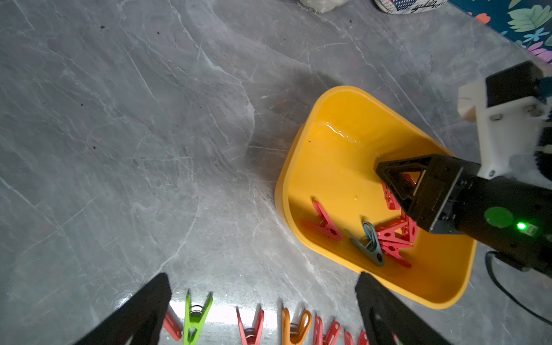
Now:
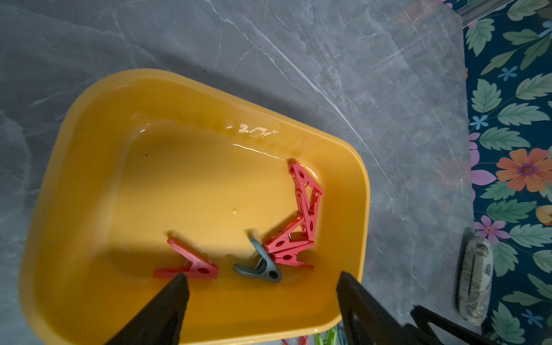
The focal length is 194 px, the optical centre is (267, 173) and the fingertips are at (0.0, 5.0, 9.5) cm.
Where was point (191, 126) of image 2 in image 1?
[338, 128]
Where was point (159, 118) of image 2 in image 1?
[323, 119]
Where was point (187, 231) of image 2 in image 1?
[323, 200]
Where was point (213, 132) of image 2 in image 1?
[348, 136]
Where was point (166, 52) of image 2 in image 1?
[331, 79]
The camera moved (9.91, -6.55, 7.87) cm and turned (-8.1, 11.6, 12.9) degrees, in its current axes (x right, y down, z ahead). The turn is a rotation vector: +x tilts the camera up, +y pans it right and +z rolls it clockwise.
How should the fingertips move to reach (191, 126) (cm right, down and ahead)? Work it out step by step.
Same point in image 1: (338, 128)
Lens distortion: small
With the camera's turn undone = (338, 128) rotated by (8.1, -11.6, -12.9) degrees = (284, 90)
Parallax in x = 284 - 191 = 93 px
Pixels from centre = 284 - 267 = 17 px
Depth = (focal length * move right - pixels from centre * move ahead) / parallax = (194 * 9.91 - 17 * 7.87) / 93 = (1922.54 - 133.79) / 93 = 1788.75 / 93 = 19.2 cm
Right of the camera ≈ -7.5 cm
Down from the camera ≈ -4.4 cm
Offset = (right, down, depth) - fingertips = (-7.5, -4.4, 19.2) - (0.0, 5.0, 9.5) = (-7.5, -9.4, 9.7) cm
Between the fingers? no
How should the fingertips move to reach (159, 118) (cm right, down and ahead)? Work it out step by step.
Same point in image 1: (323, 119)
Lens distortion: small
With the camera's turn undone = (323, 119) rotated by (8.1, -11.6, -12.9) degrees = (268, 83)
Parallax in x = 268 - 159 = 109 px
Pixels from centre = 268 - 267 = 1 px
Depth = (focal length * move right - pixels from centre * move ahead) / parallax = (194 * 9.91 - 1 * 7.87) / 109 = (1922.54 - 7.87) / 109 = 1914.67 / 109 = 17.6 cm
Right of the camera ≈ -9.9 cm
Down from the camera ≈ -4.7 cm
Offset = (right, down, depth) - fingertips = (-9.9, -4.7, 17.6) - (0.0, 5.0, 9.5) = (-9.9, -9.7, 8.1) cm
Between the fingers? no
